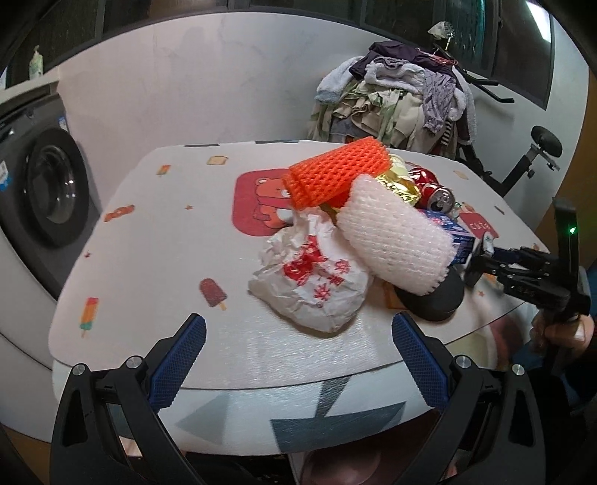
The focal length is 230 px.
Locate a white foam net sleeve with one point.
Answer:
(395, 239)

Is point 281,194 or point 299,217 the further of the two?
point 281,194

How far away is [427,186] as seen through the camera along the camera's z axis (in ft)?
1.023

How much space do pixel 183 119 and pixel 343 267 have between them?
108.7 centimetres

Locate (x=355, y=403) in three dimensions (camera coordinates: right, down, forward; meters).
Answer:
(0.051, 0.134, 0.160)

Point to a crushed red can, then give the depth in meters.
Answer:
[433, 190], 0.304 meters

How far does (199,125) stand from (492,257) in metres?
1.185

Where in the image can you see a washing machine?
[44,187]

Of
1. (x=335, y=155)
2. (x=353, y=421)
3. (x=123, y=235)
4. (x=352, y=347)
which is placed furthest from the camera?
(x=123, y=235)

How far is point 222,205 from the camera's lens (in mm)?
327

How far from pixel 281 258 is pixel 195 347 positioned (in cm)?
12.3

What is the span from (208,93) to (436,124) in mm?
999

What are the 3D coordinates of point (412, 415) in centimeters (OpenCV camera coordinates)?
(11.0, 15.9, 15.3)

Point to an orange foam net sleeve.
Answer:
(335, 170)

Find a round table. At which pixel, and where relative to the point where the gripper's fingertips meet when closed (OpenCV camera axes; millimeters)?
(156, 269), offset (-166, -10, 106)

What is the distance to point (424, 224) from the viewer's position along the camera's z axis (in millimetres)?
193

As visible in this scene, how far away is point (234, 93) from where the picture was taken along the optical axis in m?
0.890

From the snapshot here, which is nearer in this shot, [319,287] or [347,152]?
[319,287]

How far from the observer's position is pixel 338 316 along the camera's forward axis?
0.194 meters

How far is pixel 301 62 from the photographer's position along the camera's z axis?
88.0 cm

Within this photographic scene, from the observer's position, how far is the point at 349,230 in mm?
209

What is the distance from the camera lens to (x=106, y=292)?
202mm
